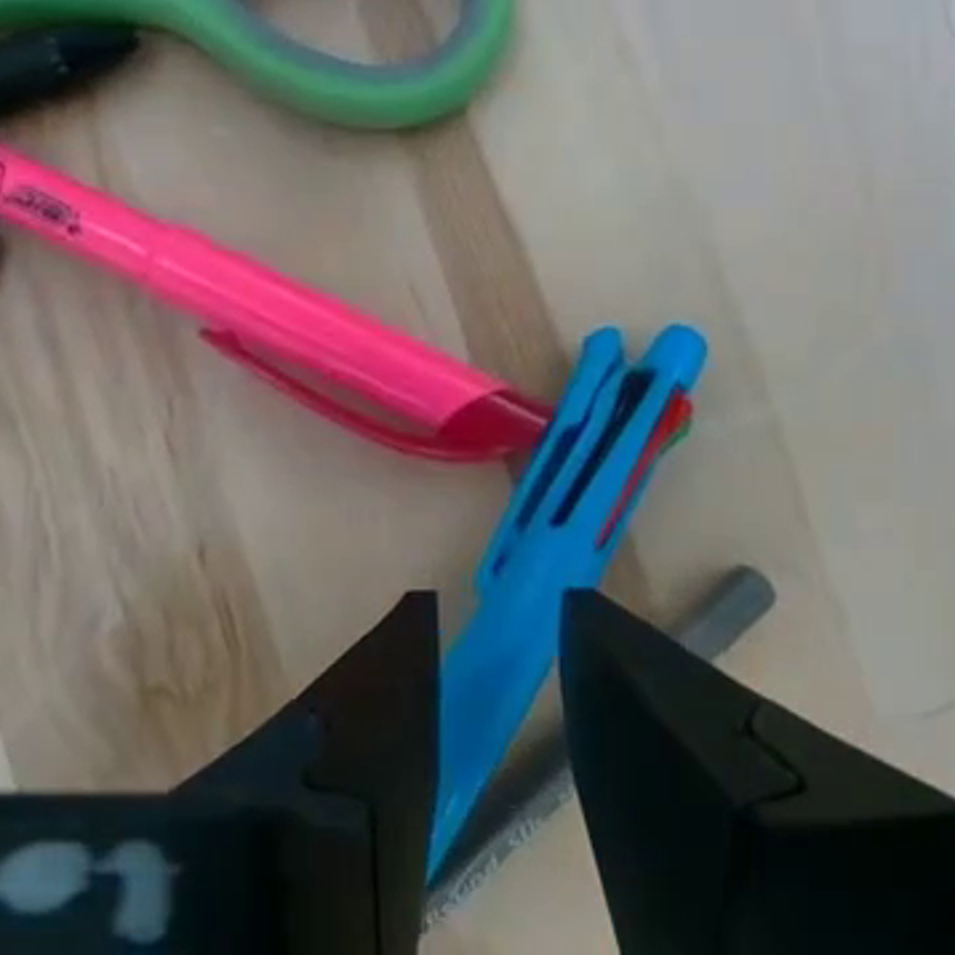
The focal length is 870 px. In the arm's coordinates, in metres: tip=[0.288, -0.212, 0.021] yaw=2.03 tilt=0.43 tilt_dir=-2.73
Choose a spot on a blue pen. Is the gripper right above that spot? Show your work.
Blue pen: at (598, 452)
Where the gripper would land: (499, 625)
Gap right in the image ≈ 0.015 m
Gap up in the image ≈ 0.025 m
Image right, in the arm's axes = (cos(yaw), sin(yaw)) = (cos(2.03), sin(2.03)) = (-0.443, 0.896)
Image up, in the arm's axes = (-sin(yaw), cos(yaw)) = (-0.896, -0.443)
Move = gap right × image right + gap up × image up = 0.015 × (-0.443, 0.896) + 0.025 × (-0.896, -0.443) = (-0.029, 0.002) m
Goal = tip + move = (0.288, -0.212) + (-0.029, 0.002) = (0.259, -0.210) m
Distance to move = √((-0.029)² + 0.002²) = 0.029 m
Lined up (within 0.02 m)? 0.029 ≥ 0.02, so no
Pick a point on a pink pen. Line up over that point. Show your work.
Pink pen: at (105, 236)
Where the gripper would land: (499, 625)
Gap right in the image ≈ -0.057 m
Gap up in the image ≈ 0.056 m
Image right, in the arm's axes = (cos(yaw), sin(yaw)) = (cos(2.03), sin(2.03)) = (-0.443, 0.896)
Image up, in the arm's axes = (-sin(yaw), cos(yaw)) = (-0.896, -0.443)
Move = gap right × image right + gap up × image up = -0.057 × (-0.443, 0.896) + 0.056 × (-0.896, -0.443) = (-0.025, -0.076) m
Goal = tip + move = (0.288, -0.212) + (-0.025, -0.076) = (0.263, -0.288) m
Distance to move = √((-0.025)² + (-0.076)²) = 0.080 m
Lined up before the move (within 0.02 m)? 0.080 ≥ 0.02, so no
